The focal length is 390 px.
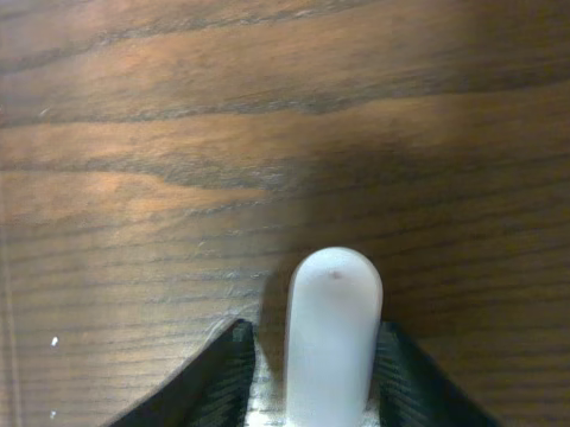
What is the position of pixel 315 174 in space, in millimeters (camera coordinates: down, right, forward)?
(-10, 8, 100)

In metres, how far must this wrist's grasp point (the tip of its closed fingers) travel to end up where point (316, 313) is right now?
0.010

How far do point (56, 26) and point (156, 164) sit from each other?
0.181ft

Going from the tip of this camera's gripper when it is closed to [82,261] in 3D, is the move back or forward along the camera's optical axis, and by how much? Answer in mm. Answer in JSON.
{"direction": "forward", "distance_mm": 25}

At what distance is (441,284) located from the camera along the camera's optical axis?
0.301ft

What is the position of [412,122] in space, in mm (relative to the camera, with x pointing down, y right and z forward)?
(-23, 32, 93)

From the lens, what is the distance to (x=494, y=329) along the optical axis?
88 millimetres

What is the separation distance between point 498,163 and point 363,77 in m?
0.039

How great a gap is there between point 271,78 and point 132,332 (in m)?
0.083

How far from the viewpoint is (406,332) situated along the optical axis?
0.308 feet

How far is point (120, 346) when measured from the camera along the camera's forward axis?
116 millimetres

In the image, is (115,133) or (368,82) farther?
(115,133)

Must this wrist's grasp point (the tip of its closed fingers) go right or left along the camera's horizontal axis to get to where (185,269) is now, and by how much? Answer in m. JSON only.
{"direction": "left", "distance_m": 0.034}

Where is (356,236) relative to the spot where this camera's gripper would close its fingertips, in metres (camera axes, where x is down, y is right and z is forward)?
(-0.029, 0.012, 0.003)

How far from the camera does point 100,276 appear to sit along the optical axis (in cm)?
11.8

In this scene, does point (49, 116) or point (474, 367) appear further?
point (49, 116)

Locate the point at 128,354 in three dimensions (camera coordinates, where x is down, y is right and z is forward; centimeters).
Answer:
(4.1, -4.5, 11.6)

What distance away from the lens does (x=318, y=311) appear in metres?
0.096

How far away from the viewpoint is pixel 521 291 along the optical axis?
87 millimetres

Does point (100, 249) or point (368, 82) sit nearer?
point (368, 82)

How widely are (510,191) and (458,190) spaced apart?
0.038 ft

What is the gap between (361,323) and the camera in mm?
95

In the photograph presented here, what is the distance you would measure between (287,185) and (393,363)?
0.167 ft

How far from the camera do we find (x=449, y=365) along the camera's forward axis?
9.1 centimetres

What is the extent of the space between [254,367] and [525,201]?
8.1cm
